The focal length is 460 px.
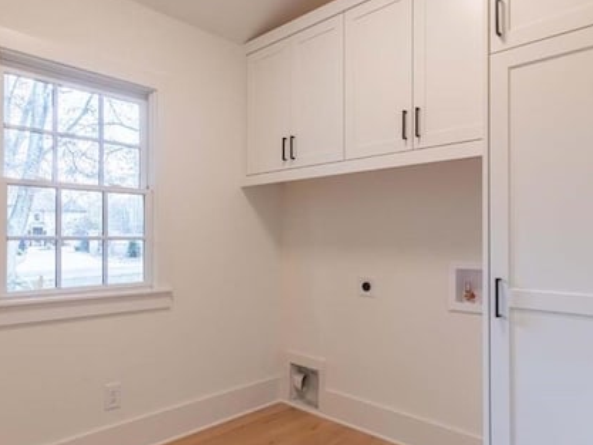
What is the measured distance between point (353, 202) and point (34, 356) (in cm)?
195

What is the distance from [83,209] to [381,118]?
1586mm

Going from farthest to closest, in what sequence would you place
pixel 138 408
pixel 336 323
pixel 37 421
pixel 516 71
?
pixel 336 323 > pixel 138 408 > pixel 37 421 > pixel 516 71

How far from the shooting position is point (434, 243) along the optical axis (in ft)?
8.33

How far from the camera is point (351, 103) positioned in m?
2.44

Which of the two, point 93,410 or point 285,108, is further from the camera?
point 285,108

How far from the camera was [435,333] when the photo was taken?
8.25 ft

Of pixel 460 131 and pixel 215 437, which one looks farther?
pixel 215 437

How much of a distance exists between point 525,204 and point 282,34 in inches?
72.9

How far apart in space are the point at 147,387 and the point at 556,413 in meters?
1.94

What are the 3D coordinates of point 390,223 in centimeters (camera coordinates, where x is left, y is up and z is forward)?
(-55, -1, 273)

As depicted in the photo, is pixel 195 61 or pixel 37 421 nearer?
pixel 37 421

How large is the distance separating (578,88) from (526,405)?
3.39 feet

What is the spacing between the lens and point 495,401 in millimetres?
1612

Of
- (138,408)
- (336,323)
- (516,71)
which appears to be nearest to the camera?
(516,71)

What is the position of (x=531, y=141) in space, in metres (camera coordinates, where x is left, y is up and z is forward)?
(-0.77, 0.27, 1.57)

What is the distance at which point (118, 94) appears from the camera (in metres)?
2.47

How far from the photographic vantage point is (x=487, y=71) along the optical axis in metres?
1.67

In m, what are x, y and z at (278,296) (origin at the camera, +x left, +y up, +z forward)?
(0.14, -0.53, 3.24)

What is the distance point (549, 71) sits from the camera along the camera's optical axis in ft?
5.05

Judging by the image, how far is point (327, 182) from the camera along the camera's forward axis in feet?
10.0

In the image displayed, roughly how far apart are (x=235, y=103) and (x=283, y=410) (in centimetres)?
207

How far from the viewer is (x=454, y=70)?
207 centimetres
